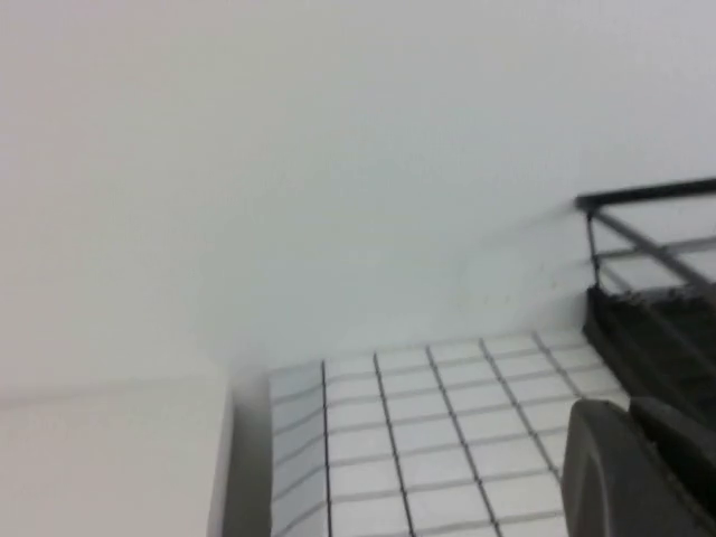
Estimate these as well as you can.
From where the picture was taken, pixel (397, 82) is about 21 in away.
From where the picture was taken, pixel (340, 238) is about 23 in away.
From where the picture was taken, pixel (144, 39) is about 20 in away.
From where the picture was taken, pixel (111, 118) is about 21 in away.
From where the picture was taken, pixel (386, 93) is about 21 in away.
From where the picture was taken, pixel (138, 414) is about 23 in away.
